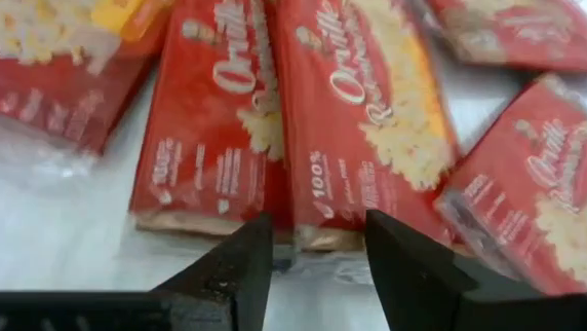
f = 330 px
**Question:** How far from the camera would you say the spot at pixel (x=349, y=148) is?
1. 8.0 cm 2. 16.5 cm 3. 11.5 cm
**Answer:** 3

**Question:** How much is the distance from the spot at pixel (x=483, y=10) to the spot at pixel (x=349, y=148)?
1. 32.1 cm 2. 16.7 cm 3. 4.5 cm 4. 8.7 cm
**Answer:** 2

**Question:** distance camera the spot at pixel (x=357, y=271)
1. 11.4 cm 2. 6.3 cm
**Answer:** 1

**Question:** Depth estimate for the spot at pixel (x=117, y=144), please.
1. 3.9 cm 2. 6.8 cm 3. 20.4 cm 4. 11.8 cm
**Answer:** 4

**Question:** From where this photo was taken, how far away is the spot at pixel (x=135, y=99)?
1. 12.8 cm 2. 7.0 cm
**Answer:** 1

